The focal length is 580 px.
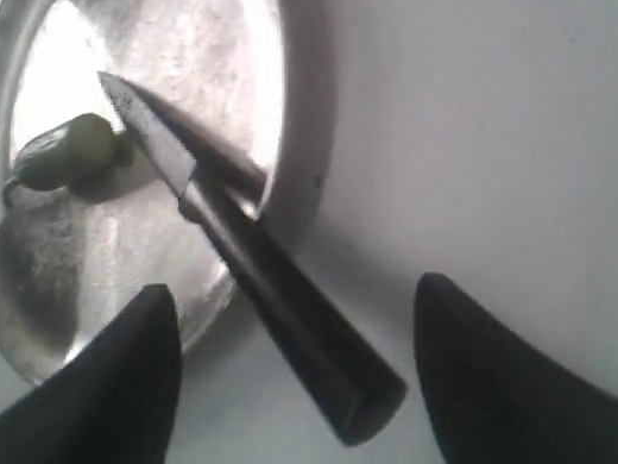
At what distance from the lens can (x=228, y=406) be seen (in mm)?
223

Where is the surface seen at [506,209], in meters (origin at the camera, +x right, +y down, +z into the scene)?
(0.056, -0.007, 0.171)

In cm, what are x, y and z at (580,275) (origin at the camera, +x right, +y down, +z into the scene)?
(7.1, 1.1, 16.0)

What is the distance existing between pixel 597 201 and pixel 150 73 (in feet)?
0.671

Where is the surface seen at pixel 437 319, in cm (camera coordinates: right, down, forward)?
(2.1, 1.4, 10.0)

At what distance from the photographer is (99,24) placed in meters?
0.310

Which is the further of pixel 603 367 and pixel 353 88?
pixel 353 88

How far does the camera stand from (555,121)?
0.166 m

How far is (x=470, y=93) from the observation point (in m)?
0.180

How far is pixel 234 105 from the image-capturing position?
237mm

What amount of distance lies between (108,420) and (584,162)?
137mm

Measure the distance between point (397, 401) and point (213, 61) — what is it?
0.596 feet

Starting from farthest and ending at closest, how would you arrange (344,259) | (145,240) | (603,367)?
(145,240) → (344,259) → (603,367)

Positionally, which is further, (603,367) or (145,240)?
(145,240)

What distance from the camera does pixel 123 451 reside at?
0.068 metres

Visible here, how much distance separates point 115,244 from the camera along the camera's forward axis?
0.909 feet

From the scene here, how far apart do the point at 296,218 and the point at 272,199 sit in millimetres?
12

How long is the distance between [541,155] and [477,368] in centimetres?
9.8

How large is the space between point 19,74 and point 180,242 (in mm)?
200

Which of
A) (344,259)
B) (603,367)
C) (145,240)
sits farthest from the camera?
(145,240)

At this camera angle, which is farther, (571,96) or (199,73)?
(199,73)

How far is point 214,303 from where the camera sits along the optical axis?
0.232 m

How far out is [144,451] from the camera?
77 mm
